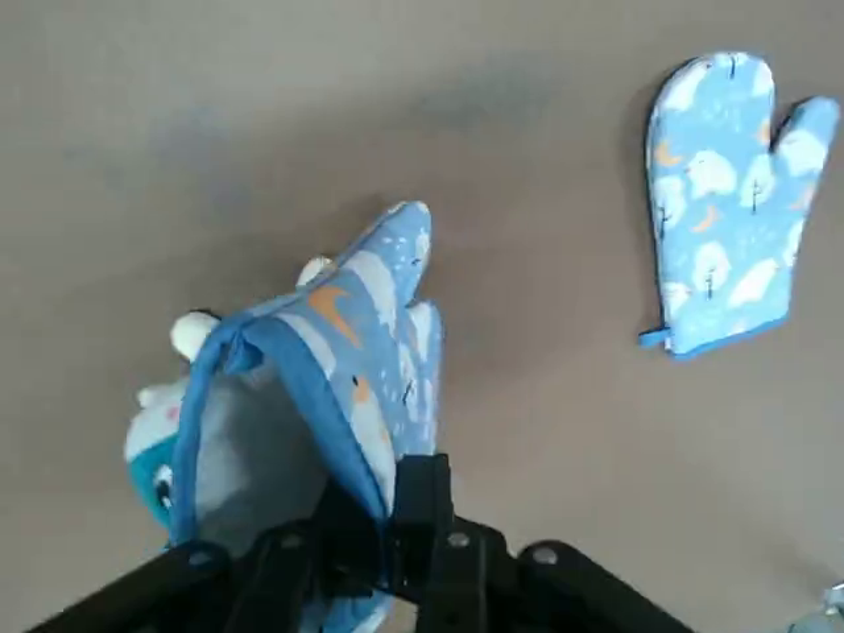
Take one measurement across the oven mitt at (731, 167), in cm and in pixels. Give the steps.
Real size ≈ 25.5 cm
Opposite edges: (682, 357), (759, 60)
Apparent size = √((759 − 682)² + (357 − 60)²) = 307 px
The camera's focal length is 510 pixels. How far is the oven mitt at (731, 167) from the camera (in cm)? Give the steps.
Distance from the camera = focal length × real size ÷ apparent size = 510 × 25.5 ÷ 307 = 42.4 cm
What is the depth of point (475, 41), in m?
0.350
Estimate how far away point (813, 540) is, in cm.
70.8
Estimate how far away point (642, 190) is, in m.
0.426
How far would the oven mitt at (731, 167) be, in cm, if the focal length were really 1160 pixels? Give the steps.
Distance from the camera = focal length × real size ÷ apparent size = 1160 × 25.5 ÷ 307 = 96.4 cm
